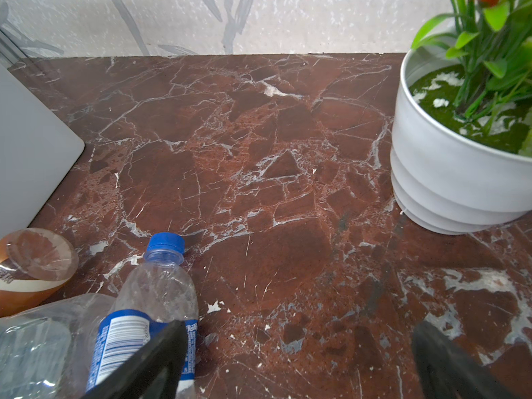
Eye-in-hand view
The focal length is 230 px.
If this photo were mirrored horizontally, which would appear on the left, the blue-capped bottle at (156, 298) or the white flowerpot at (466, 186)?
The white flowerpot
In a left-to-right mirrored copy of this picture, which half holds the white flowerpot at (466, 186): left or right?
Left
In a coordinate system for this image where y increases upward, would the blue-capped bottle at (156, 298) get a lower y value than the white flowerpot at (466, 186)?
Yes
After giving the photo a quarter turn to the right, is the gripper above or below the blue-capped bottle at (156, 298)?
Below
